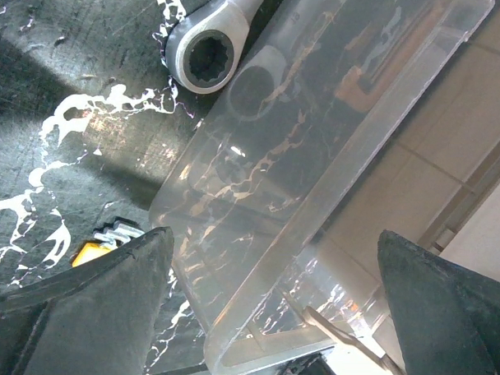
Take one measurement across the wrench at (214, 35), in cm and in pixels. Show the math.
Physical size ≈ 3.2 cm
Edge pixels: (181, 21), (243, 48)
Size in the image = √((243 - 181)² + (48 - 21)²) = 68 px
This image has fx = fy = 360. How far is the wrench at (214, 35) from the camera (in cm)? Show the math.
Distance = focal length · physical size / size in the image = 360 · 3.2 / 68 = 16.9 cm
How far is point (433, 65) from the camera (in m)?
0.123
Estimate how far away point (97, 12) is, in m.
0.140
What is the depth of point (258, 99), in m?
0.179
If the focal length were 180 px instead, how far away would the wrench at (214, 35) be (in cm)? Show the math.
Distance = focal length · physical size / size in the image = 180 · 3.2 / 68 = 8.5 cm
